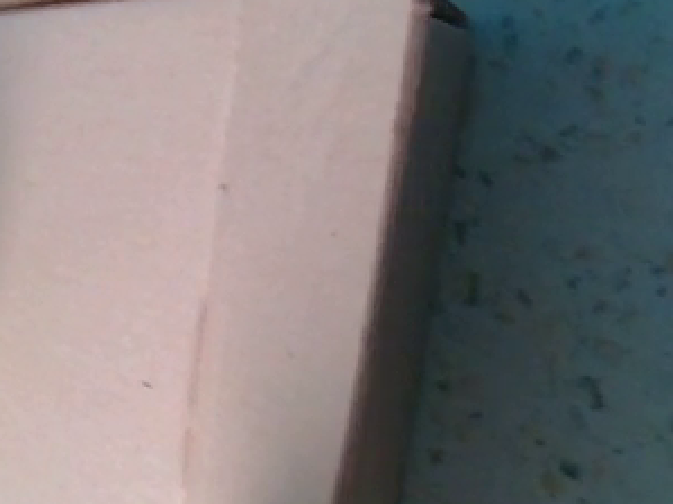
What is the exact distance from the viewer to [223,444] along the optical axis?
95mm

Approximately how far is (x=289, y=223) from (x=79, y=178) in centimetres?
4.9

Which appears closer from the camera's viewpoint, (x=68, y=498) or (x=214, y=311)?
(x=214, y=311)

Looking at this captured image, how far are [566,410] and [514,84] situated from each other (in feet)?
0.146

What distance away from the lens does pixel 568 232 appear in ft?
0.387

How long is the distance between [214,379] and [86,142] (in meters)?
0.043

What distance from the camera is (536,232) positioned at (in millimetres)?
121

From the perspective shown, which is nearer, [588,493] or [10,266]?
[588,493]

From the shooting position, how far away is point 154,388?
4.37 inches

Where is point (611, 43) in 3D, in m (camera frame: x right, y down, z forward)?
(0.034, -0.026, 0.116)

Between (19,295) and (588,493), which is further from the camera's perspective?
(19,295)

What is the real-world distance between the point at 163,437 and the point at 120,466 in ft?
0.036

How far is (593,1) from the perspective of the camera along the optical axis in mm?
118

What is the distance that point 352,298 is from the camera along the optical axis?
75 mm

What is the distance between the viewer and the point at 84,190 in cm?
12.2

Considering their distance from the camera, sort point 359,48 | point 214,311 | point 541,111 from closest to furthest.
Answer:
1. point 359,48
2. point 214,311
3. point 541,111

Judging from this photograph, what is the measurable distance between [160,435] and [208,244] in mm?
26

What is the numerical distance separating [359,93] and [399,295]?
0.050 meters

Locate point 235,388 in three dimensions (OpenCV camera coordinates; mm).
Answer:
(-11, 15, 93)

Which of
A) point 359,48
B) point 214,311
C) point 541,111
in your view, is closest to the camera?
point 359,48

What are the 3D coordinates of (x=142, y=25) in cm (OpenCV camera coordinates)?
(-2.5, -2.9, 11.4)

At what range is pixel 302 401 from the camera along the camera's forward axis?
3.16 inches

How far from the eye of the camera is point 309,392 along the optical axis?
79mm
